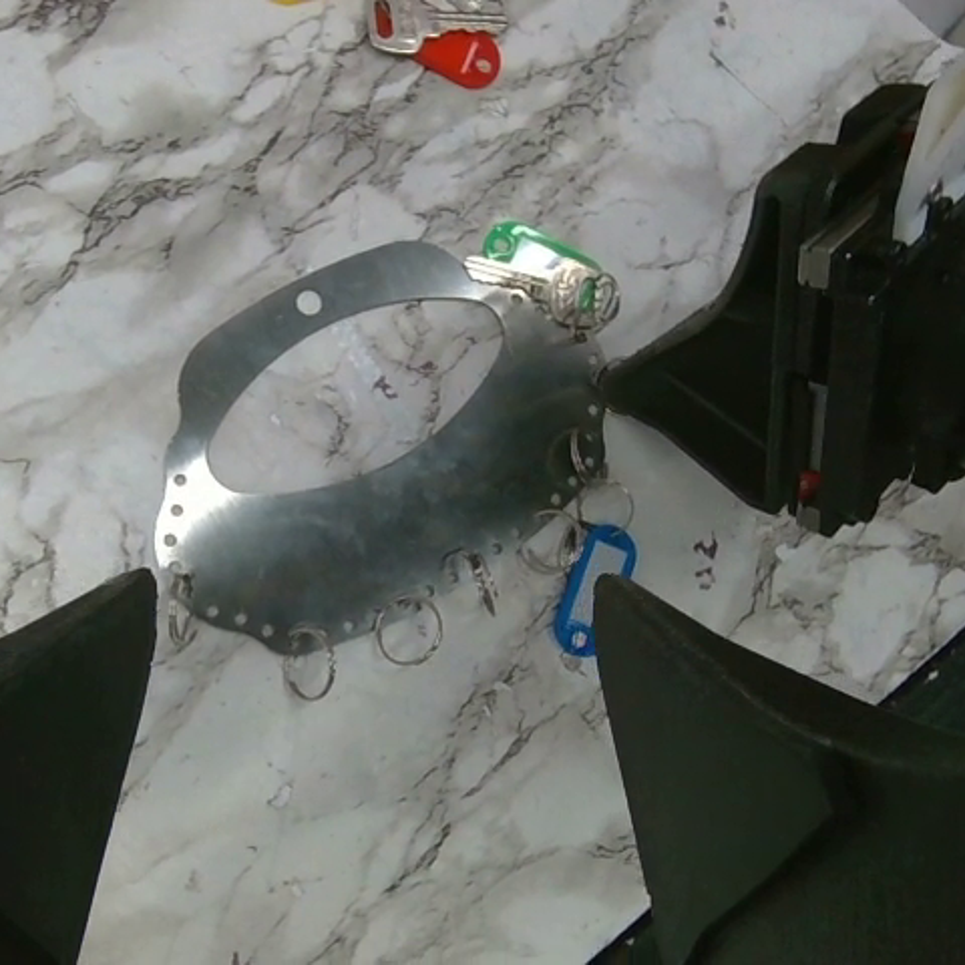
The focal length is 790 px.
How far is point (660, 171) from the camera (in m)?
0.303
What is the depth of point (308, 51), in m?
0.276
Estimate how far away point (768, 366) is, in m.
0.217
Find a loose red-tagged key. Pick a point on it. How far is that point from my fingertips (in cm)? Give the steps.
Where the fingertips would meet: pixel (373, 592), depth ≈ 14.9 cm
Loose red-tagged key: pixel (453, 51), depth ≈ 28.6 cm
Ahead = object depth - fingertip depth = 28.6 - 14.9 = 13.7 cm
Right of the fingertips ≈ 2.3 cm
Down from the fingertips ≈ -18.0 cm
Total distance = sqrt(ahead^2 + right^2 + down^2) = sqrt(13.7^2 + 2.3^2 + (-18.0)^2) = 22.7 cm
